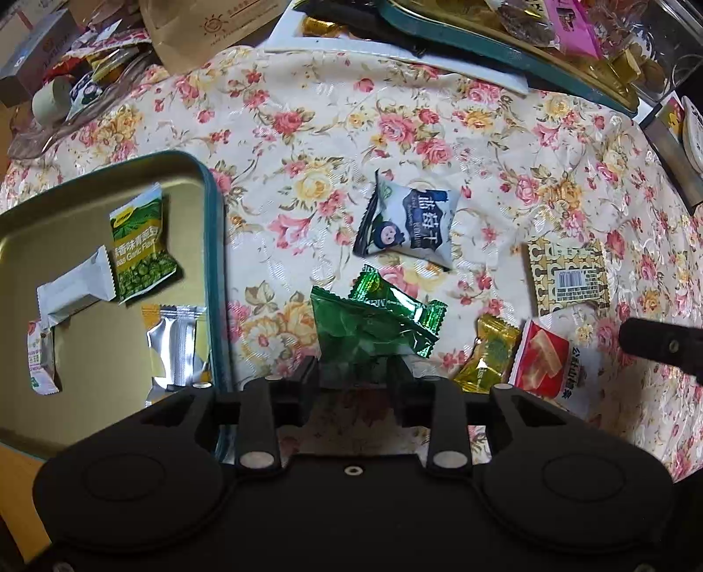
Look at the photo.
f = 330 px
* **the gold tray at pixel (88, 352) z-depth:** 17.4 centimetres.
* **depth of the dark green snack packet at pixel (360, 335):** 15.3 centimetres.
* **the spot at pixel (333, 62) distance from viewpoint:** 20.1 centimetres.
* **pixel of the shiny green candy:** (395, 298)
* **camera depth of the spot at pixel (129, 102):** 19.1 centimetres.
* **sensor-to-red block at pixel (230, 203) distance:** No red block in view.
